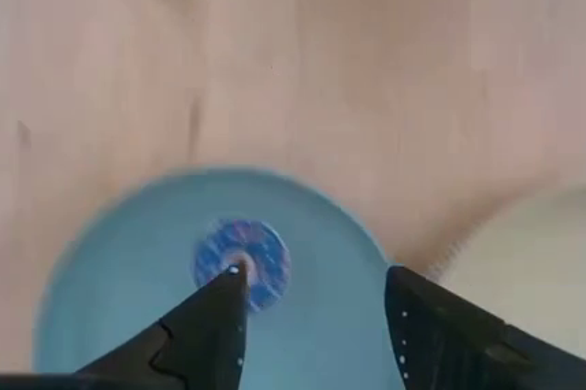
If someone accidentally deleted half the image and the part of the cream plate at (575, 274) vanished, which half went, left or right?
Right
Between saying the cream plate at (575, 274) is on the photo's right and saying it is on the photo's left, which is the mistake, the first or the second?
The second
